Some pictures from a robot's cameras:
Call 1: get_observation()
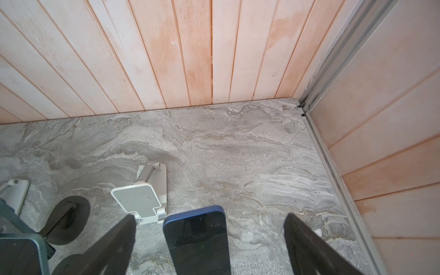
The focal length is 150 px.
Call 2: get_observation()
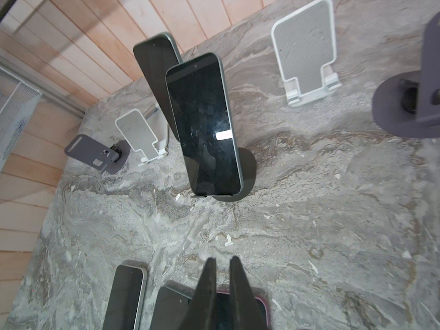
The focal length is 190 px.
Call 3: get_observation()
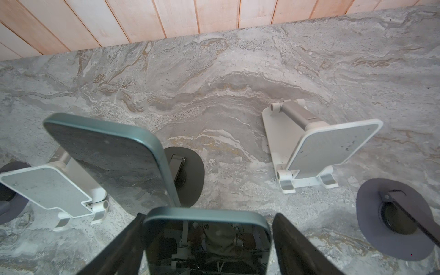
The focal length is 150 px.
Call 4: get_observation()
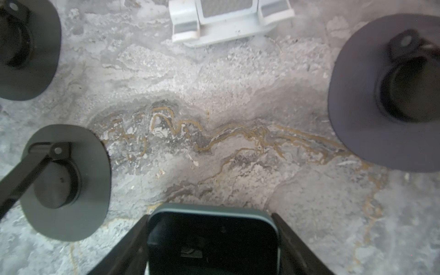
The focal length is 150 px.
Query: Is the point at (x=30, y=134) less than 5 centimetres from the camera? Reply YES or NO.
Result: NO
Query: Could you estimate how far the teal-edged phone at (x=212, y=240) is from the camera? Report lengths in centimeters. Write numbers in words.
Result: eight centimetres
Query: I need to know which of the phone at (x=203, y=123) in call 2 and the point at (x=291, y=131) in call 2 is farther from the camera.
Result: the point at (x=291, y=131) in call 2
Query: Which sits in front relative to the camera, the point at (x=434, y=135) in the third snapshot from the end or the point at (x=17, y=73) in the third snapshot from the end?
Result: the point at (x=434, y=135) in the third snapshot from the end
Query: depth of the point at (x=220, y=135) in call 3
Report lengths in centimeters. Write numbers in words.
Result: twenty-four centimetres
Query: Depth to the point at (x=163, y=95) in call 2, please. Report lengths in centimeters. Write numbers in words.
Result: twenty-seven centimetres
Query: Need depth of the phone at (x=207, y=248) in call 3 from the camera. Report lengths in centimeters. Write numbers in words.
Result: nine centimetres
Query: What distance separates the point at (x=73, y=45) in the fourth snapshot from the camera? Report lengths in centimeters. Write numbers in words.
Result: twelve centimetres
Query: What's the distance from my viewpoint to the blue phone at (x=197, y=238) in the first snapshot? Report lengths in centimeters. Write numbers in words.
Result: eighteen centimetres
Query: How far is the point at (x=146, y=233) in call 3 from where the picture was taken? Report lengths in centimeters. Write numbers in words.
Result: nine centimetres
